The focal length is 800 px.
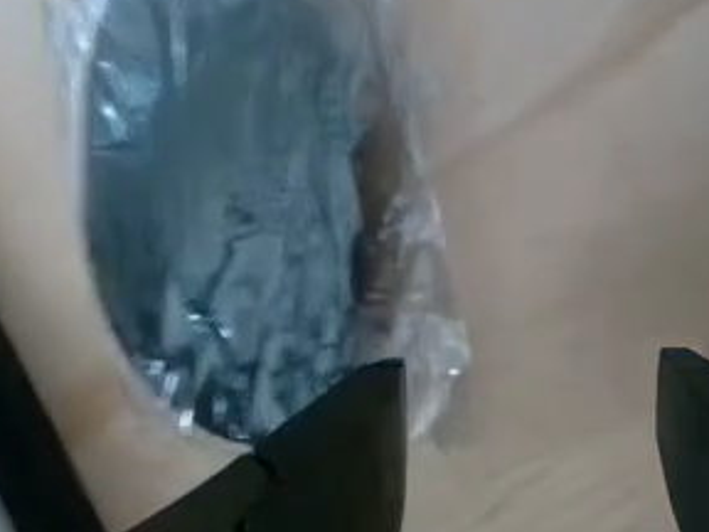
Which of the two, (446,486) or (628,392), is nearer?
(628,392)

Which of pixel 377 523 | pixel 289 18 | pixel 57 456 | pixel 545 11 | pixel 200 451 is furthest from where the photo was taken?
pixel 57 456

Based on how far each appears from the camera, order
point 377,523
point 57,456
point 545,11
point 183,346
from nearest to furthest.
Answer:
point 377,523 < point 545,11 < point 183,346 < point 57,456

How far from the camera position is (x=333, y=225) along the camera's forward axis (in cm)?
14.3

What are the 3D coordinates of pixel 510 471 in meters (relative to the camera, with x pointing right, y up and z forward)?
(0.028, -0.036, 0.138)

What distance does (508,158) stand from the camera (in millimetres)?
122

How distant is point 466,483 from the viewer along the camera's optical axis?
14.5 centimetres

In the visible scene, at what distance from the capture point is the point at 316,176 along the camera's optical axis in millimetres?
142

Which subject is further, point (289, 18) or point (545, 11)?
point (289, 18)

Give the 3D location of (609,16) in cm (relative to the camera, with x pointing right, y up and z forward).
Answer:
(3.5, 3.5, 10.6)

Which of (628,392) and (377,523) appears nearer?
(377,523)

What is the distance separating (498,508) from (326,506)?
8.3 cm

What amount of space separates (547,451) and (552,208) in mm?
42

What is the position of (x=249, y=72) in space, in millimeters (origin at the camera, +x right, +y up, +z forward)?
(-18, 35, 145)

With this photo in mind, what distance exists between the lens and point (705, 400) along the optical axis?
0.084 metres

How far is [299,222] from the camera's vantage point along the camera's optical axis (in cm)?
14.6

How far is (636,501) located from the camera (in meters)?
0.124

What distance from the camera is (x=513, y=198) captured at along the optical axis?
123mm

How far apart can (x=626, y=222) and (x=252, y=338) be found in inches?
3.07

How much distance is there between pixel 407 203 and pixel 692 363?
57 millimetres

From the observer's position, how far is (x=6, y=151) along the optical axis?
21.5 cm

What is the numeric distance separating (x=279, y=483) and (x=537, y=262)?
67 millimetres
